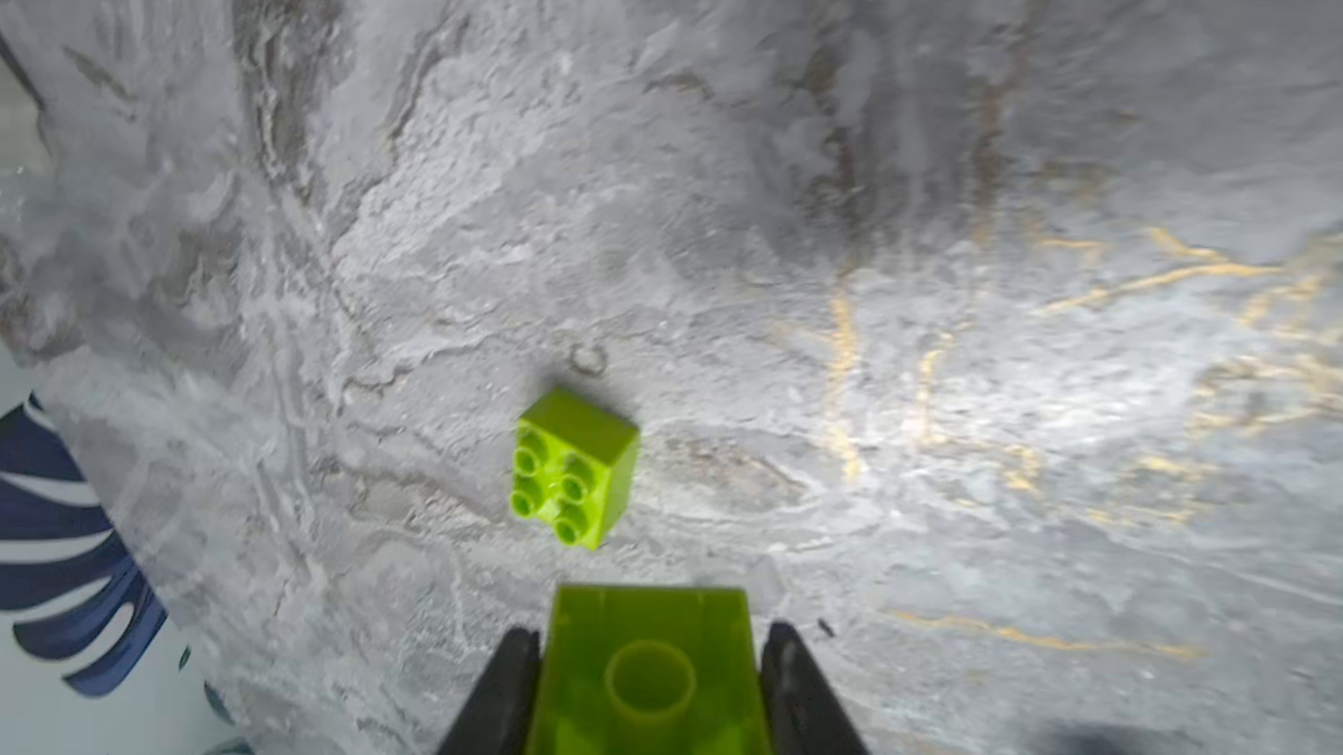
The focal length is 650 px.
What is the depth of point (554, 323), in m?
0.191
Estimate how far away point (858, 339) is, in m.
0.150
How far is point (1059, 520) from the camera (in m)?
0.142
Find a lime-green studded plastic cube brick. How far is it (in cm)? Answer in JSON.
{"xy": [577, 448], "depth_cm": 17.9}
